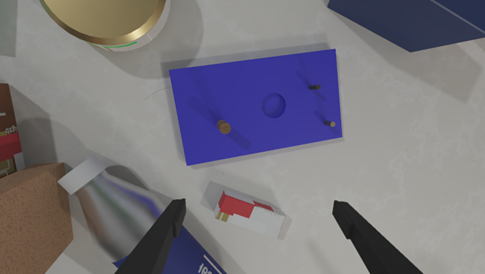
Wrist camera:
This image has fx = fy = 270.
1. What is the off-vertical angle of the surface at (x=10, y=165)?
about 0 degrees
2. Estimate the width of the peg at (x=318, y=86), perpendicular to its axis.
about 4 millimeters
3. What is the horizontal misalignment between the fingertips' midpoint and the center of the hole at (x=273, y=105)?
about 58 millimeters
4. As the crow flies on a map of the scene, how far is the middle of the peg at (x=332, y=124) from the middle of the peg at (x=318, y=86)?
about 36 millimeters
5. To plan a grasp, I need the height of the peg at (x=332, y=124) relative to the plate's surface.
about 13 millimeters
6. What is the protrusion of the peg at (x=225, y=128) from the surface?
about 25 millimeters
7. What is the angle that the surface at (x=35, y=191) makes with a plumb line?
about 0 degrees
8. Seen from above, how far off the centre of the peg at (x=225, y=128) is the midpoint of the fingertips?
about 20 millimeters
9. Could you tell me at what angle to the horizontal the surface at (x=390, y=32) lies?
about 90 degrees
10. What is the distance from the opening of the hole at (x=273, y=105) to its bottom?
about 5 millimeters
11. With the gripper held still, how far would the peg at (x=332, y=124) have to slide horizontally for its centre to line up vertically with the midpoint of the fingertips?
about 98 millimeters
